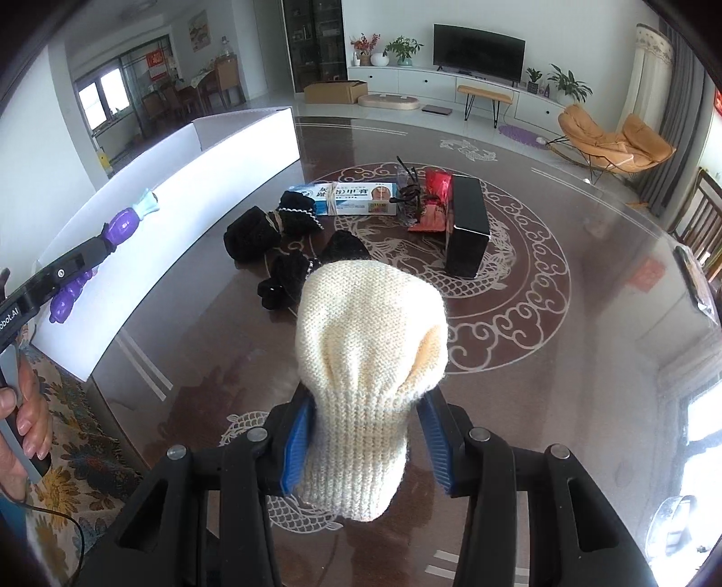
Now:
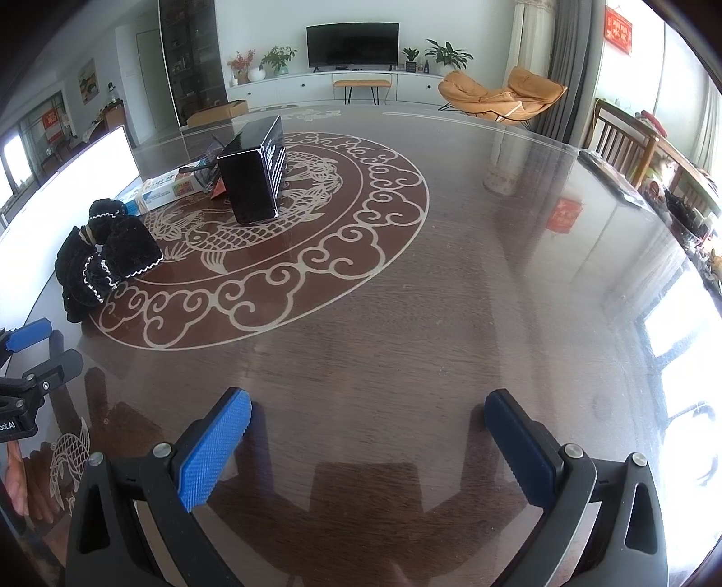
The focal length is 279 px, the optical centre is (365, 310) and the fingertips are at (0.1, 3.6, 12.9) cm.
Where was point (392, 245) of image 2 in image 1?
[548, 328]
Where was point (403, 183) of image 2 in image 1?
[555, 270]
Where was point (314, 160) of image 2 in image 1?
[491, 220]
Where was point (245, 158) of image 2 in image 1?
[478, 237]
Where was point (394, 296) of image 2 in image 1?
[546, 368]
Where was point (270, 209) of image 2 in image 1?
[475, 272]
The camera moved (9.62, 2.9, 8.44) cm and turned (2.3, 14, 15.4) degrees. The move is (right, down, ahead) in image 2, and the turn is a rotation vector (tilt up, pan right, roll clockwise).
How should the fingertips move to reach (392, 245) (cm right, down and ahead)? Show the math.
In image 1: (548, 328)
Lens distortion: too large to triangulate
Depth by eye ~ 17.1 cm
Right of the camera = (x - centre x) * depth / focal length = (392 - 365) * 17.1 / 279 = 1.7 cm
Down from the camera = (y - centre y) * depth / focal length = (245 - 310) * 17.1 / 279 = -4.0 cm
Offset = (right, down, depth) - fingertips = (1.7, -4.0, 17.1) - (0.1, 3.6, 12.9) = (1.6, -7.6, 4.2) cm
Would closing now pinch that exact spot? no
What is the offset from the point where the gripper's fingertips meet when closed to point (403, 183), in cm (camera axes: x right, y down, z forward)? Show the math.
In image 1: (555, 270)
Lens distortion: too large to triangulate
Depth by eye ~ 22.1 cm
Right of the camera ~ 3.2 cm
Down from the camera ~ -11.0 cm
Offset = (right, down, depth) - fingertips = (3.2, -11.0, 22.1) - (0.1, 3.6, 12.9) = (3.1, -14.6, 9.2) cm
Would closing now pinch that exact spot? no
